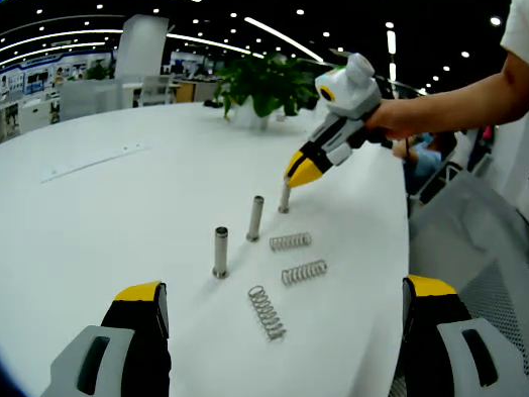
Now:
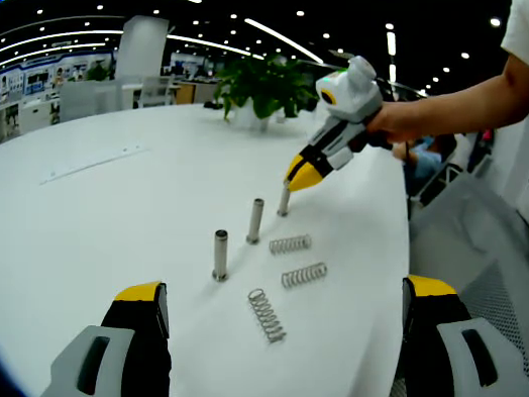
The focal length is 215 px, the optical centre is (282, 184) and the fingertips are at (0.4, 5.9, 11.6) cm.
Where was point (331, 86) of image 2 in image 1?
[330, 83]
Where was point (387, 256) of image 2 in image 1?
[386, 254]
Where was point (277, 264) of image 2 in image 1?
[277, 261]
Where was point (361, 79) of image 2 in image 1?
[360, 76]
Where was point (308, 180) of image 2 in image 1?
[308, 176]
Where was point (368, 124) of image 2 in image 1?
[367, 121]
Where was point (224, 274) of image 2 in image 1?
[224, 271]
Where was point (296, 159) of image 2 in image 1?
[296, 155]
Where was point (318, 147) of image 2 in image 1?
[318, 144]
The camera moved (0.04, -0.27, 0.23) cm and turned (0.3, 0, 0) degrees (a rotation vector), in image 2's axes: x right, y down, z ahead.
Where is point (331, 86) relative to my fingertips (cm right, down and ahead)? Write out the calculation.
Same point in image 1: (330, 83)
Lens distortion: too large to triangulate
Depth by eye ≈ 25.2 cm
Right of the camera ≈ 6.4 cm
Down from the camera ≈ -12.7 cm
From the fingertips = (right, down, depth) − fingertips = (6.4, -12.7, 25.2) − (0.4, 5.9, 11.6) = (6.0, -18.6, 13.6) cm
Between the fingers? no
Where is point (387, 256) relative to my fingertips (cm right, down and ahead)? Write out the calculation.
Same point in image 1: (386, 254)
Lens distortion: too large to triangulate
Depth by eye ≈ 28.1 cm
Right of the camera ≈ 15.7 cm
Down from the camera ≈ 10.7 cm
From the fingertips = (right, down, depth) − fingertips = (15.7, 10.7, 28.1) − (0.4, 5.9, 11.6) = (15.3, 4.8, 16.5) cm
Between the fingers? no
